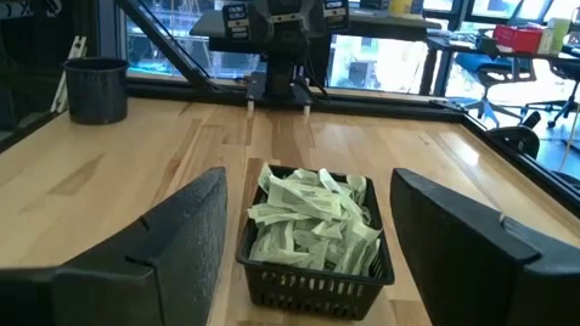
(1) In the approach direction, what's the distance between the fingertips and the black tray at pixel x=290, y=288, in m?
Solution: 0.133 m.
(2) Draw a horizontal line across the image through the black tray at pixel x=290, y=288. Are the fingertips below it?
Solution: No.
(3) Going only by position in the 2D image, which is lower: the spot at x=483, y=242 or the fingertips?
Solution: The spot at x=483, y=242.
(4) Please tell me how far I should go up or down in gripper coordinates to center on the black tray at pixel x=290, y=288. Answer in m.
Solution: 0.168 m down.
